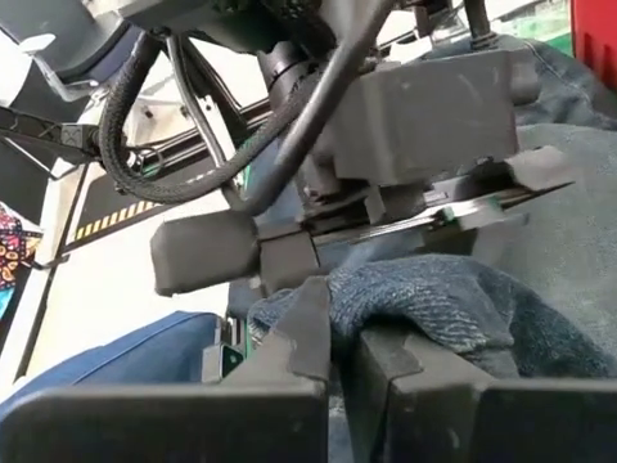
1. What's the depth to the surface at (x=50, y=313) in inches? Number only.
79.0
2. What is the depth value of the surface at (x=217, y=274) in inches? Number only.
6.1
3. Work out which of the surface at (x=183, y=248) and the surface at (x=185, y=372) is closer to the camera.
surface at (x=183, y=248)
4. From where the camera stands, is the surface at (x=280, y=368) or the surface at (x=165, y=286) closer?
surface at (x=280, y=368)
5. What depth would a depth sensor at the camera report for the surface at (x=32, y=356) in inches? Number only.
72.8
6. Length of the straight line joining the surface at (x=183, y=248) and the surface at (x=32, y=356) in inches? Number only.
85.6
